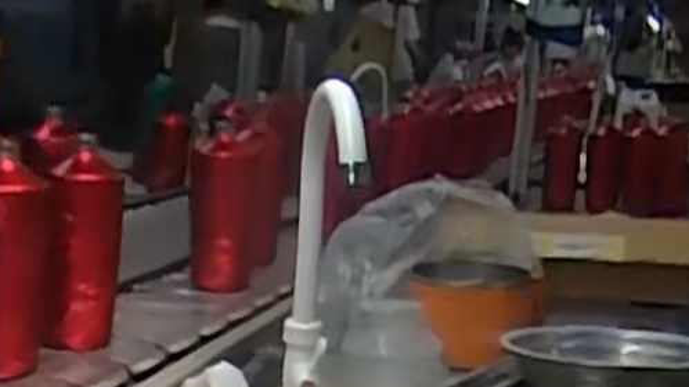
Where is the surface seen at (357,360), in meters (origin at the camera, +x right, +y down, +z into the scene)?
(0.013, 0.160, 1.023)

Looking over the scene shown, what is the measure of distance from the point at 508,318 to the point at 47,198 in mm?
489

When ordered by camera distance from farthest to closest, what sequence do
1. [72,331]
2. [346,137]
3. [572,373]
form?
[72,331] > [572,373] > [346,137]

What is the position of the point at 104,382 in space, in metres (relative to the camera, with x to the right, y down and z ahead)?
(-0.219, 0.172, 0.969)

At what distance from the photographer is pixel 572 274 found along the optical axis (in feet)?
4.488

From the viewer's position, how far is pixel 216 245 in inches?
51.69

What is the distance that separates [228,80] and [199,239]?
118.2 cm

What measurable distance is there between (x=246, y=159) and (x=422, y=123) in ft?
3.036

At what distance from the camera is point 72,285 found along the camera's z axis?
3.395 ft

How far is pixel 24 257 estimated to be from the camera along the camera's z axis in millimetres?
954

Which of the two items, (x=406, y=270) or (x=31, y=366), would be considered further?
(x=406, y=270)

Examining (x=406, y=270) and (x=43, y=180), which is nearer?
(x=43, y=180)

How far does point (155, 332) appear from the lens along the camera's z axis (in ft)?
3.848

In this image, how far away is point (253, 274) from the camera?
1.493m

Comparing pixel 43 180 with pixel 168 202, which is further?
pixel 168 202

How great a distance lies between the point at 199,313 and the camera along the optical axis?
1.240 m

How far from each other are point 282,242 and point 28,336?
582 mm

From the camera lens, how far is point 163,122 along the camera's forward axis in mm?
1940

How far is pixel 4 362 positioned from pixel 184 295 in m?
0.355

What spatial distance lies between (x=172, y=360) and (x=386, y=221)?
1.007 feet

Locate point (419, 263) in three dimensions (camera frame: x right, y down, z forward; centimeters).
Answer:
(8.5, 7.9, 121.6)

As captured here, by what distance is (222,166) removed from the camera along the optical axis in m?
1.274

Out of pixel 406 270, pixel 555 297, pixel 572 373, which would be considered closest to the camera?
pixel 572 373
